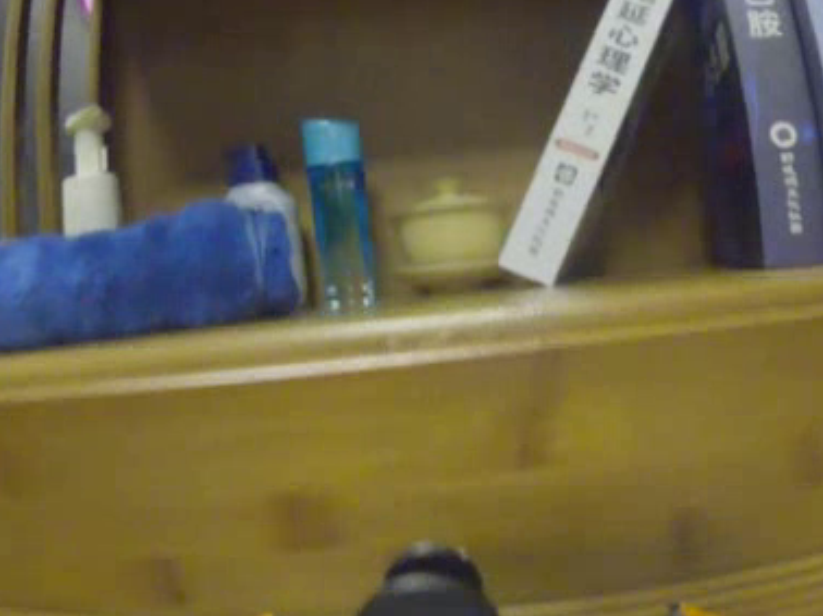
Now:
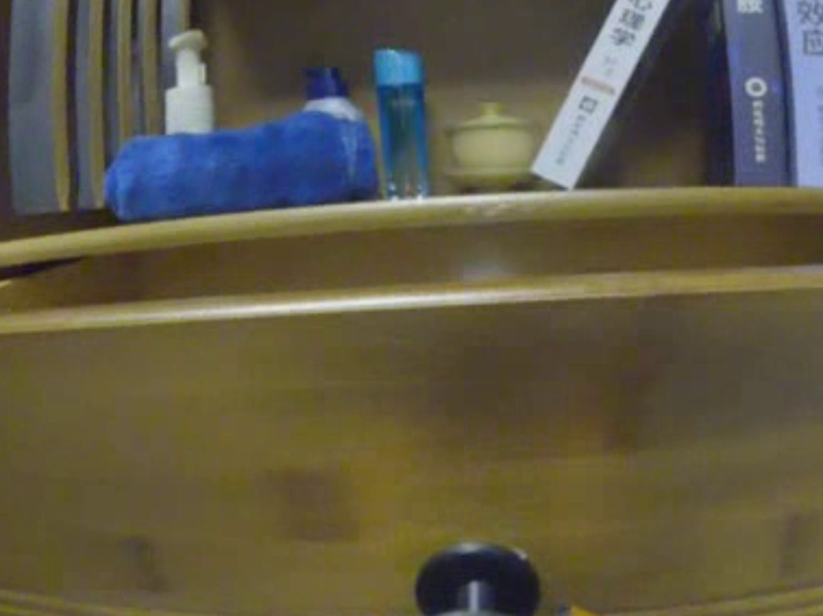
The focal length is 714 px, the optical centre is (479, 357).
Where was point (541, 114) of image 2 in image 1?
[508, 190]
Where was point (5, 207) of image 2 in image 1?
out of view
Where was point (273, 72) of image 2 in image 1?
[193, 156]
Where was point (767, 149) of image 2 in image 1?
[804, 215]
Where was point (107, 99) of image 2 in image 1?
out of view
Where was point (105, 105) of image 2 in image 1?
out of view
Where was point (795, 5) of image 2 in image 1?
out of view
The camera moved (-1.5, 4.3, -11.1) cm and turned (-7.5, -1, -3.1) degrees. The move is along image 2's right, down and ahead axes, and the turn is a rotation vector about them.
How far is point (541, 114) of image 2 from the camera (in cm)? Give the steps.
In image 1: (508, 190)
Lens distortion: too large to triangulate
Depth ≈ 62.7 cm
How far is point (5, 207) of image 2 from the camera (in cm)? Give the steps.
In image 1: out of view, so can't triangulate
Depth ≈ 33.3 cm
